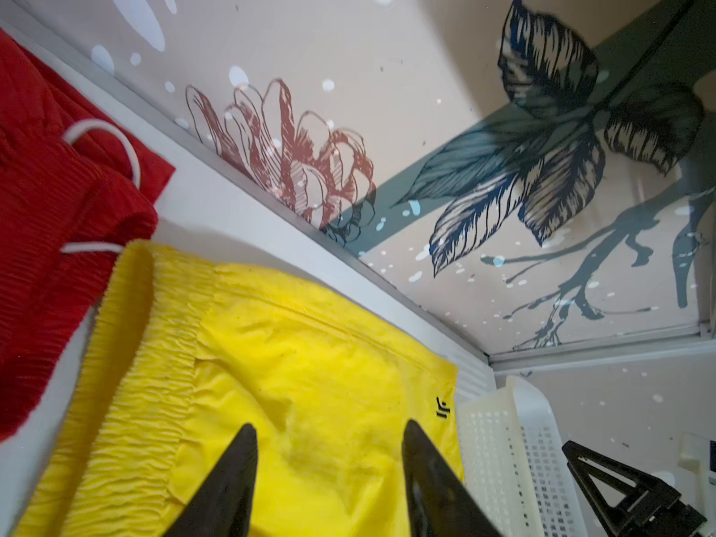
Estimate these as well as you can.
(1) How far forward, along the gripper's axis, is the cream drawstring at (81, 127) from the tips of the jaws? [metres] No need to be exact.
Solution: About 0.15 m
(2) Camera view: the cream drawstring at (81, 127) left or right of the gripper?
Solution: Left
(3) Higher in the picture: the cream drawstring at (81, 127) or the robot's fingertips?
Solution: The cream drawstring at (81, 127)
